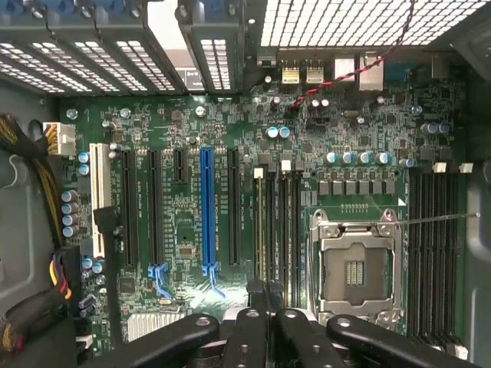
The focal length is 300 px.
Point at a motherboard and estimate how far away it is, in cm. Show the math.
Pixel: (231, 191)
Edges: (67, 226), (464, 200)
Apparent size = √((464 - 67)² + (226 - 200)²) = 398 px
True size ≈ 32.0 cm
Depth = focal length × true size / apparent size = 300 × 32.0 / 398 = 24.1 cm
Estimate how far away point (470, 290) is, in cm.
24.2
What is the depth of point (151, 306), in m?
0.24
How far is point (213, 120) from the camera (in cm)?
23.9
